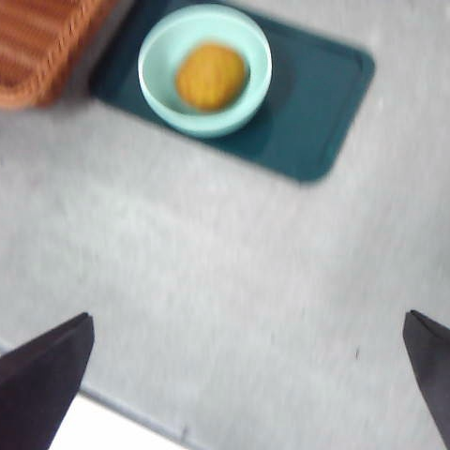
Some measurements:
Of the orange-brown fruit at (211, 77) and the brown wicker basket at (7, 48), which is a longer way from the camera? The brown wicker basket is farther.
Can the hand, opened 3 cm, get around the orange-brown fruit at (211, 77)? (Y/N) N.
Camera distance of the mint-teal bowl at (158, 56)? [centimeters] About 39.7 cm from the camera.
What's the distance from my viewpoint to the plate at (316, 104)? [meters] Around 0.429 m.
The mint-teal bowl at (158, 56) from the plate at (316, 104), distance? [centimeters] 16.0 cm or so.
